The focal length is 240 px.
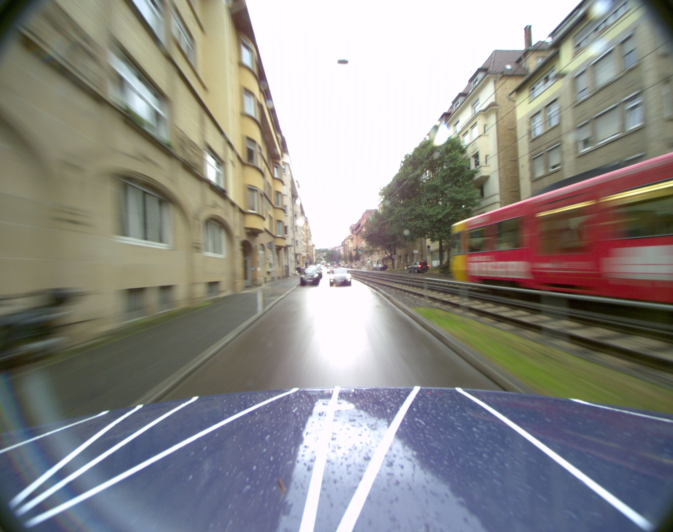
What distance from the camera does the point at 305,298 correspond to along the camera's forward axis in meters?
12.6

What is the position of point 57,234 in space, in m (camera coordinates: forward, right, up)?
(4.19, -4.97, 0.60)

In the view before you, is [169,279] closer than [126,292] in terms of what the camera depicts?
No

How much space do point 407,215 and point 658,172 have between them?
69.8 ft

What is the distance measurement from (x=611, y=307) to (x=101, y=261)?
13.8 metres

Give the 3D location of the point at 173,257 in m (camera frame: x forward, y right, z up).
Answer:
(7.76, -5.39, 0.37)

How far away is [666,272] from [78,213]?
11.7 m

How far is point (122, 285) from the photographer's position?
5.69 meters

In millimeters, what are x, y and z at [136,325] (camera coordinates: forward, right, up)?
(6115, -5201, -1472)

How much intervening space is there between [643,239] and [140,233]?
12.4 metres

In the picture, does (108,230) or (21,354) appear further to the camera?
(108,230)

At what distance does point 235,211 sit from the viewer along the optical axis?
44.0 ft

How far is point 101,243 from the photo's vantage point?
17.1 feet

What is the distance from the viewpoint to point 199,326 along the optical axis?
6.47m

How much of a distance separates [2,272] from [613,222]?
453 inches

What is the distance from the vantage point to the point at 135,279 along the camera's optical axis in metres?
6.09

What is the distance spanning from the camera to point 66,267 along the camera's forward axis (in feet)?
14.1

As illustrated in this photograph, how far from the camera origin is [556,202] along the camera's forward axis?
681cm

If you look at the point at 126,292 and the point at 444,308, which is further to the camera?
the point at 444,308

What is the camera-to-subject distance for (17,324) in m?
3.45

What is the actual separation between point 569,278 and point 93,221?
11.7m

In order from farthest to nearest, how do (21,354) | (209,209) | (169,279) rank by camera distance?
(209,209) → (169,279) → (21,354)

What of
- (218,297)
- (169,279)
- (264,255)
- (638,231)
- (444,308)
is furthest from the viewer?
(264,255)
